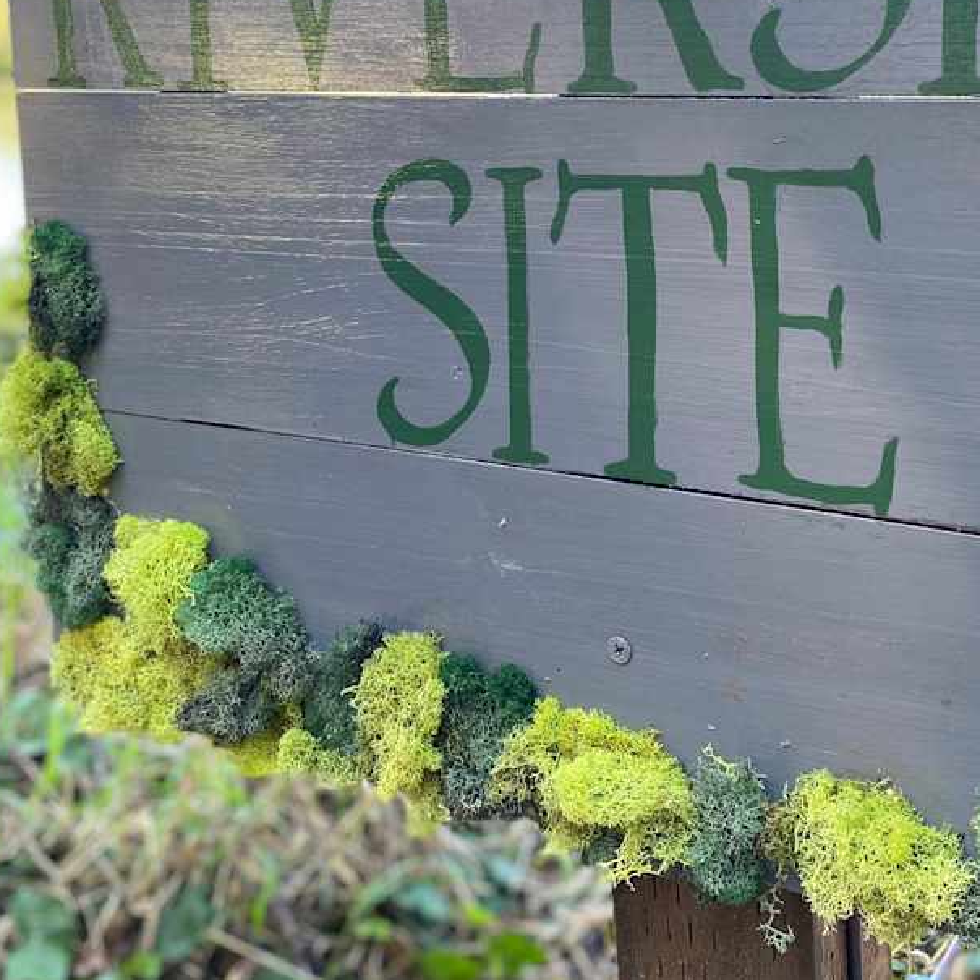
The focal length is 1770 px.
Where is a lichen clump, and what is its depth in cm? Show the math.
Position in the image: (869, 856)
Endpoints: (783, 801), (954, 911)
Apparent size = √((954 - 783)² + (911 - 801)²) = 203 px
Physical size ≈ 6.5 cm
Distance = focal length × physical size / apparent size = 1770 × 6.5 / 203 = 56.7 cm
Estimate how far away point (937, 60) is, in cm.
54.0
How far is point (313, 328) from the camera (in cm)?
66.1
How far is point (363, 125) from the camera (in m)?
0.641
